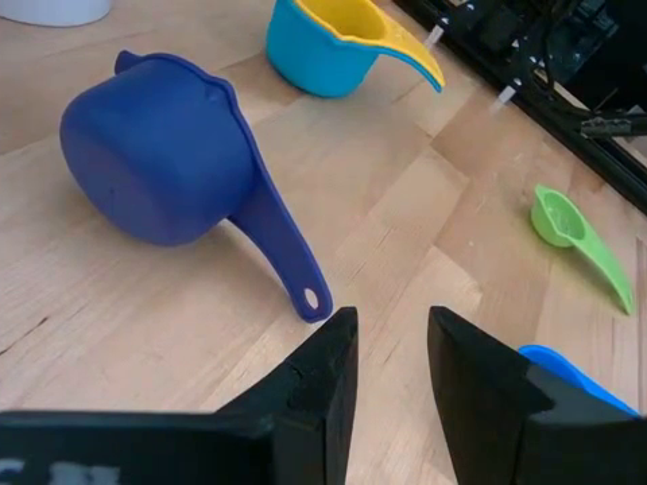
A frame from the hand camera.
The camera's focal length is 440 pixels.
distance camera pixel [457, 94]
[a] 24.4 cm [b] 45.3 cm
b
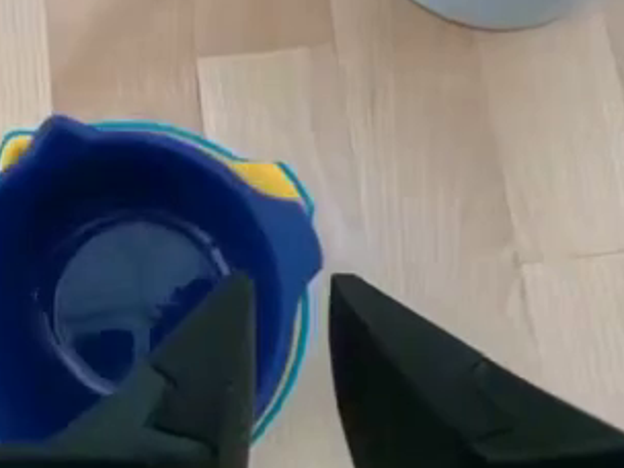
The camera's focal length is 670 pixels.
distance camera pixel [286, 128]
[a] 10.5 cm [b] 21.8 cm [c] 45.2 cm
b
